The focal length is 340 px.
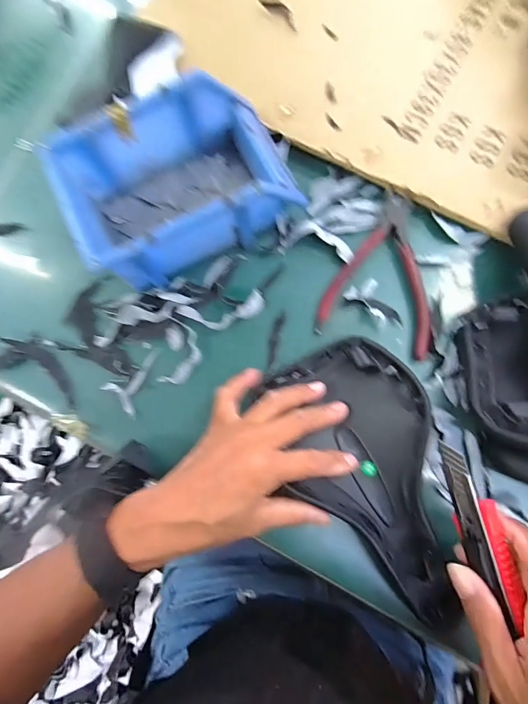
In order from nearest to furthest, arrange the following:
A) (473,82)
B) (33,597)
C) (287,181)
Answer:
(33,597) < (287,181) < (473,82)

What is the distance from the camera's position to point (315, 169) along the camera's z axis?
0.326 m

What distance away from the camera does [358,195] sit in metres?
0.323

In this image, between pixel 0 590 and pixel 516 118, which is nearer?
pixel 0 590

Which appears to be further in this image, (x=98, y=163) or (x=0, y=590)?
(x=98, y=163)

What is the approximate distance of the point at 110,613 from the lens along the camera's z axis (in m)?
0.844

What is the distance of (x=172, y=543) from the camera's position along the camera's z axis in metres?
0.214

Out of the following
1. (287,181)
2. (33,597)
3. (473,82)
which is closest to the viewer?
(33,597)

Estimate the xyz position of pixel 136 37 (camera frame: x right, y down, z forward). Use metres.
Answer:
(-0.122, -0.301, 0.330)

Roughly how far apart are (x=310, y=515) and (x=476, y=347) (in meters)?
0.190

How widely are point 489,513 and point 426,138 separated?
1.024 feet

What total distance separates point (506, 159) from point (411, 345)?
18.9cm

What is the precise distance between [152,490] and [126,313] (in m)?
0.156

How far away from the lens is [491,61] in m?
0.329

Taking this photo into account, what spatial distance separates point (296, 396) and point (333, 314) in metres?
0.089

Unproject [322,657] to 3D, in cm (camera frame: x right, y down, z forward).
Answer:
(4.4, 23.0, 25.9)

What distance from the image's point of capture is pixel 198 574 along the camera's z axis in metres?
0.416

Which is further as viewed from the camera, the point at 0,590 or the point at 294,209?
the point at 294,209

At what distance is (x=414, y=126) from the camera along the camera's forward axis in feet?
1.037

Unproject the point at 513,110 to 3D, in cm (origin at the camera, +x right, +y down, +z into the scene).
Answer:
(22.7, -22.0, 31.4)

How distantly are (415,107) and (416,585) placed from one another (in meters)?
0.405

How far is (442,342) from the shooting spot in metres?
0.301

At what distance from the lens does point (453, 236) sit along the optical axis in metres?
0.312
